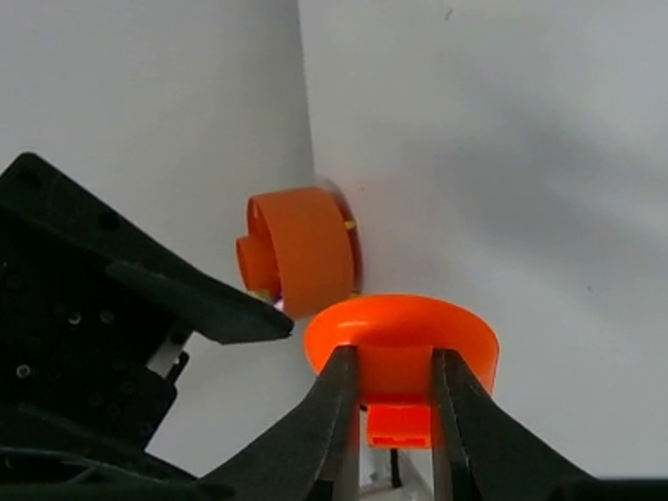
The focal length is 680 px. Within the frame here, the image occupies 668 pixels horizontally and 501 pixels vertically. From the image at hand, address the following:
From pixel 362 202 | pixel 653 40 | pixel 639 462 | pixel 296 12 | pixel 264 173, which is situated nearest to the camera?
pixel 653 40

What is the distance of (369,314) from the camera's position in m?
0.15

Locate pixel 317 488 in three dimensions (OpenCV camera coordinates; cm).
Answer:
(-0.2, 2.6, 7.3)

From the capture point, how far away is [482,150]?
46.3 centimetres

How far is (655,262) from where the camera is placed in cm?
32.3

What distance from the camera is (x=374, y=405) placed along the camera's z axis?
0.15 meters

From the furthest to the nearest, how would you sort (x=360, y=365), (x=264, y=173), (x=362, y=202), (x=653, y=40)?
(x=264, y=173) → (x=362, y=202) → (x=653, y=40) → (x=360, y=365)

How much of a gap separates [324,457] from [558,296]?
13.93 inches

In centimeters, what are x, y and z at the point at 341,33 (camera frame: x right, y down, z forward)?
(0.9, -21.5, 67.6)

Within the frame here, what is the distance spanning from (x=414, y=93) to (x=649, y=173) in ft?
0.88

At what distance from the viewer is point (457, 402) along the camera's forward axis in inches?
4.08

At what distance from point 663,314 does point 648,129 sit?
0.302ft

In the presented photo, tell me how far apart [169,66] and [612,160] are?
0.65 metres

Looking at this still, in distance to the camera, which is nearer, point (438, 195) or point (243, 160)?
point (438, 195)

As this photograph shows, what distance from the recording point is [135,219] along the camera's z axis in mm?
904

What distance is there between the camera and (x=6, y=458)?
23.8cm

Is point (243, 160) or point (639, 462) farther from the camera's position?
point (243, 160)

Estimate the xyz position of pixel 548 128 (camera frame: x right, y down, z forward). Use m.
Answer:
(0.126, -0.072, 0.387)

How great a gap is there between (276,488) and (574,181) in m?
0.34

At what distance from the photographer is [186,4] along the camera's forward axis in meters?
0.84

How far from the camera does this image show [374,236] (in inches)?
27.67

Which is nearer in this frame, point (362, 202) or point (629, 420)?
point (629, 420)

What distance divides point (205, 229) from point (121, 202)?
0.11 m
